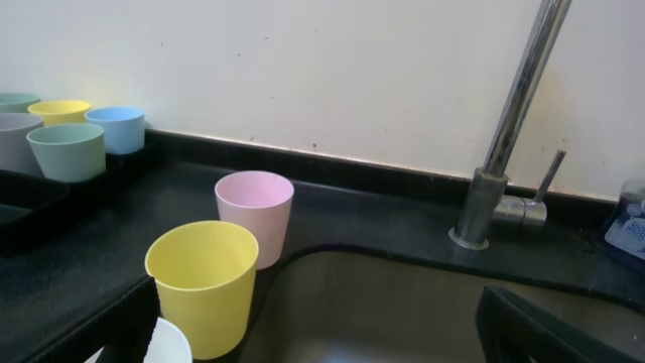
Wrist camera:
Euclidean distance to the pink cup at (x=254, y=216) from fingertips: 0.207 m
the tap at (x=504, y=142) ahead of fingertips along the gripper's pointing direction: 0.269 m
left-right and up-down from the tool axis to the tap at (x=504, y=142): Right by 0.196 m and down by 0.056 m
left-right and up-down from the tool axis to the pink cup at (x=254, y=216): Left by 0.063 m and down by 0.093 m
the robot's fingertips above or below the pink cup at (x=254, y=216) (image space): Below
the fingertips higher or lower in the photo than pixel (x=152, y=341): Higher
